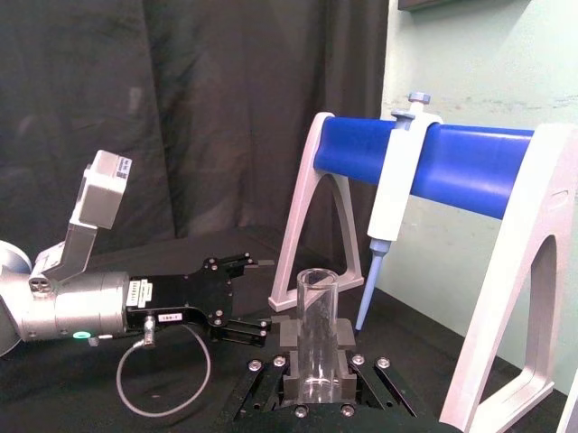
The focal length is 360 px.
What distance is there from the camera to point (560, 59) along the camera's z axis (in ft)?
1.820

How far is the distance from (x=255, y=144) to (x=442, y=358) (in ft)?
1.820

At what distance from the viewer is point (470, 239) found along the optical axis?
0.739 m

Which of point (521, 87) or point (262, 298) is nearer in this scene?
point (262, 298)

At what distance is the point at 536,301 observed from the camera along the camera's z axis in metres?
0.322

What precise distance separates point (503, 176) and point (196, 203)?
621 millimetres

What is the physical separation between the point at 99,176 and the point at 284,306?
0.347m

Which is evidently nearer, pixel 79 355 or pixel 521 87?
pixel 79 355

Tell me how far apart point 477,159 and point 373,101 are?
1.871 ft

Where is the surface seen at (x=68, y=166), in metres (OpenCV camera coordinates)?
(-0.386, -0.089, 0.619)

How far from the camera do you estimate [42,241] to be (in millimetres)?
640

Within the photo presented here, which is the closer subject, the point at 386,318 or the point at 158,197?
the point at 386,318

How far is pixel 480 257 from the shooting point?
28.67 inches

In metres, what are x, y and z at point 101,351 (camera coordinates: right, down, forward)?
(-0.227, 0.163, 0.428)

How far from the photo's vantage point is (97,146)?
0.631 metres

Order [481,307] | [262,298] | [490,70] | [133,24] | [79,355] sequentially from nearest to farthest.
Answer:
[481,307] → [79,355] → [262,298] → [133,24] → [490,70]

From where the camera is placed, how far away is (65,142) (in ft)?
1.980

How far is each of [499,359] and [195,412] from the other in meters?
0.353

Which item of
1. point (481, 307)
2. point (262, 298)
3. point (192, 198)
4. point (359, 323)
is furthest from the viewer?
point (192, 198)

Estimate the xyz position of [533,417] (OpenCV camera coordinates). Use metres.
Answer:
(0.241, 0.197, 0.347)

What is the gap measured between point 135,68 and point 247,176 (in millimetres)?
307

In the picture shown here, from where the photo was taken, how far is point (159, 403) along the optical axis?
35.7 centimetres

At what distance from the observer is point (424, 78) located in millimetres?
748
